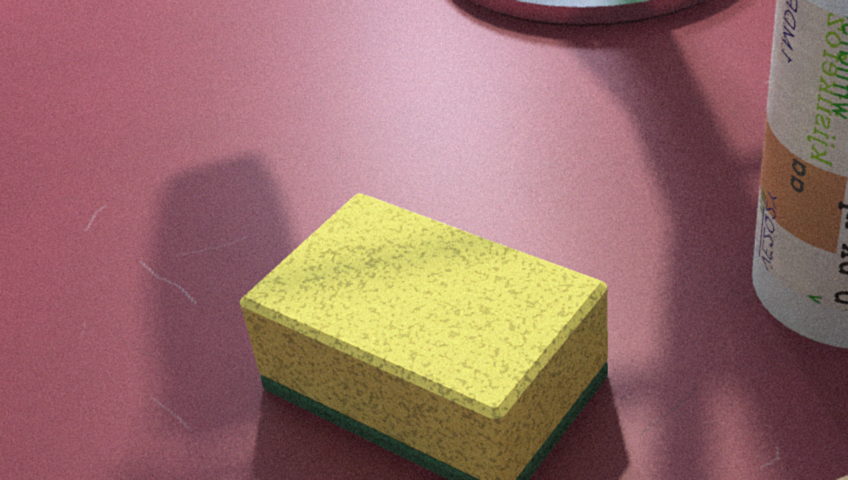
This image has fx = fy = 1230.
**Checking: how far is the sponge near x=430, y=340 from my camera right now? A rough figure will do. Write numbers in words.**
thirty-three centimetres

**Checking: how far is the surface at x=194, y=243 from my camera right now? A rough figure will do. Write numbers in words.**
forty-three centimetres

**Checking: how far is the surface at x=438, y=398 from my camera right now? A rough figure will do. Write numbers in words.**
thirty-two centimetres

